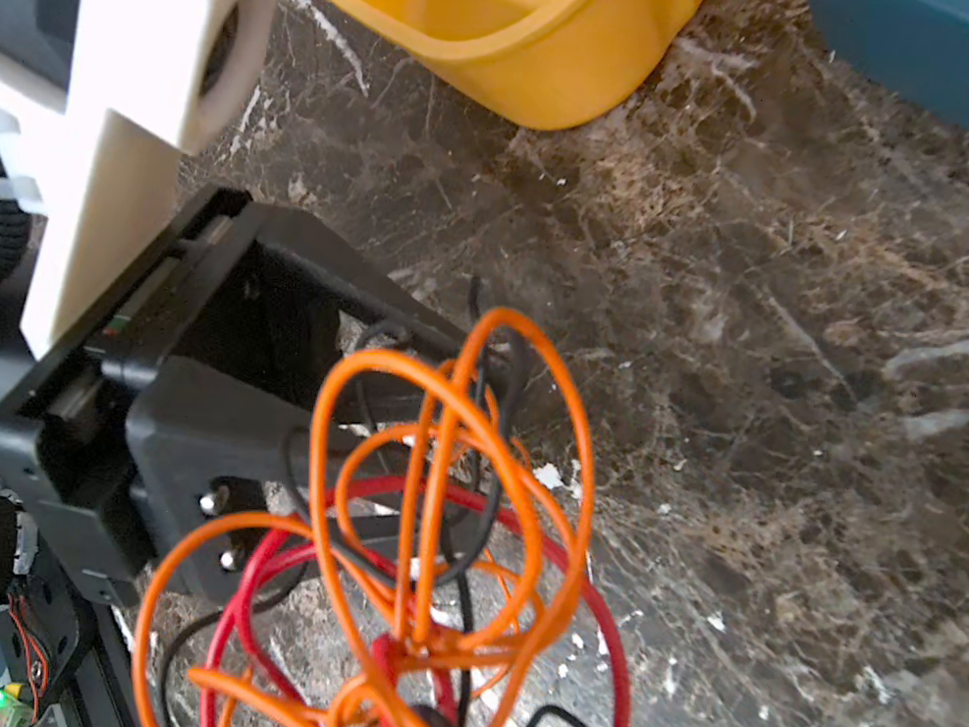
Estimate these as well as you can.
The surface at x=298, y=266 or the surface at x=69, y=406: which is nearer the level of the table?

The surface at x=298, y=266.

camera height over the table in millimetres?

212 mm.

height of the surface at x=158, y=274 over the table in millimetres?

125 mm.

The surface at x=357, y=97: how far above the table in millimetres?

0 mm.

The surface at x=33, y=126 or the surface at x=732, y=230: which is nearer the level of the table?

The surface at x=732, y=230.

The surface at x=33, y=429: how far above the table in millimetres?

150 mm.

